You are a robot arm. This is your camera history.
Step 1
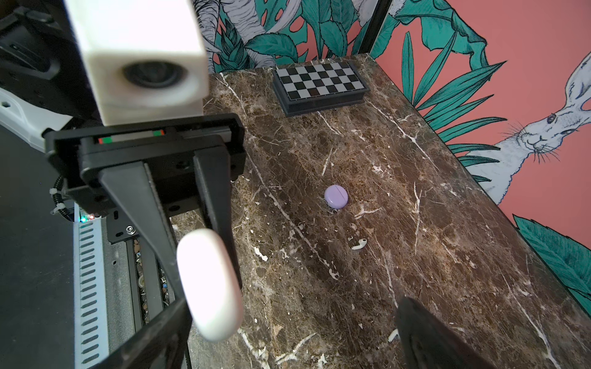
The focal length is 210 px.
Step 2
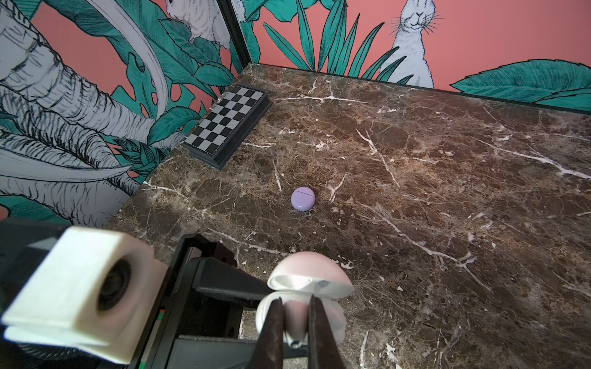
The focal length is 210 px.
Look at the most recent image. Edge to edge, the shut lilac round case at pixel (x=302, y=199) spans 5.0 cm.
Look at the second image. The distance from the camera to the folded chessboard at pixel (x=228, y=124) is 54.5 cm.
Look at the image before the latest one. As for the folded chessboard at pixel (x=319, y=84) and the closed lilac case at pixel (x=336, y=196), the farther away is the folded chessboard.
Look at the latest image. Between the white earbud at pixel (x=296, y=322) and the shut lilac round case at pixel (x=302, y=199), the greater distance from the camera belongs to the shut lilac round case.
